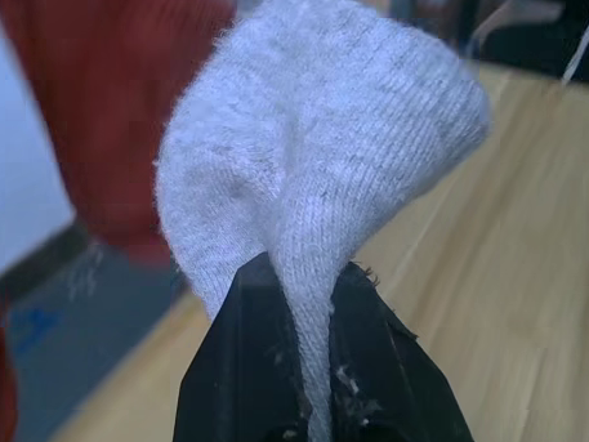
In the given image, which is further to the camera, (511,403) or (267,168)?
(511,403)

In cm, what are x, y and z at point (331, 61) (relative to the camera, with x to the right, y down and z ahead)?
(0.6, -2.9, 9.1)

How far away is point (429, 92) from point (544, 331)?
0.775 ft

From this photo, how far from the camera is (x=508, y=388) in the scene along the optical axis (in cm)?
24.7

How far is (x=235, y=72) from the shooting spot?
106 millimetres

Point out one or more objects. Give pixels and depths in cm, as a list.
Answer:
- sock (330, 147): 8.2 cm

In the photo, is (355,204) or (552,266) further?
(552,266)

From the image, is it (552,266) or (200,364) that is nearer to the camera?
(200,364)

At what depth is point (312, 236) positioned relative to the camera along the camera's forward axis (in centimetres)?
7.5

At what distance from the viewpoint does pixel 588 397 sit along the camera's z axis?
0.810 feet

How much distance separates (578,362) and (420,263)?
9.3 cm

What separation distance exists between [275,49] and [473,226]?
0.872 ft

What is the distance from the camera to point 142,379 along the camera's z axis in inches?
9.38

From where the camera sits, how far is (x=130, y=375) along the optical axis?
23.9 cm

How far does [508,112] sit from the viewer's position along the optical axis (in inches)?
17.57

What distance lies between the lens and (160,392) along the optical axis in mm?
234

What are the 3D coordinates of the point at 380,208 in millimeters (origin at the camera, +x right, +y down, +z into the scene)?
(13, -2, 79)

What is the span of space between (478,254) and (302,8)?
0.251 meters
